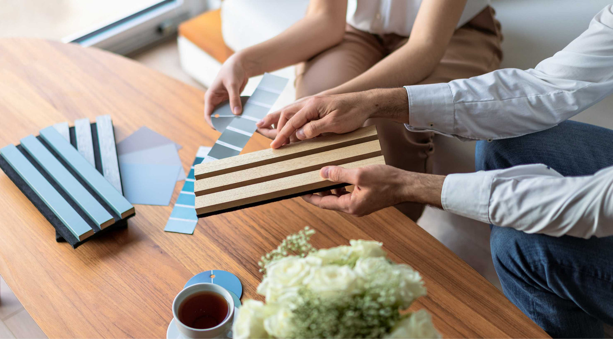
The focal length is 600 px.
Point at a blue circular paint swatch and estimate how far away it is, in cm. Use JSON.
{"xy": [219, 280], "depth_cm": 86.3}
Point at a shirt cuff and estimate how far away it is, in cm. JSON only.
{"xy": [468, 195], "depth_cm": 86.6}
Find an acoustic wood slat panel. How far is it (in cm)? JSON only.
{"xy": [271, 189], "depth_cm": 88.5}
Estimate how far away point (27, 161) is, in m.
0.98
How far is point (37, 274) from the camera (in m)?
0.87
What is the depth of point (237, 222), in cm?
95.0
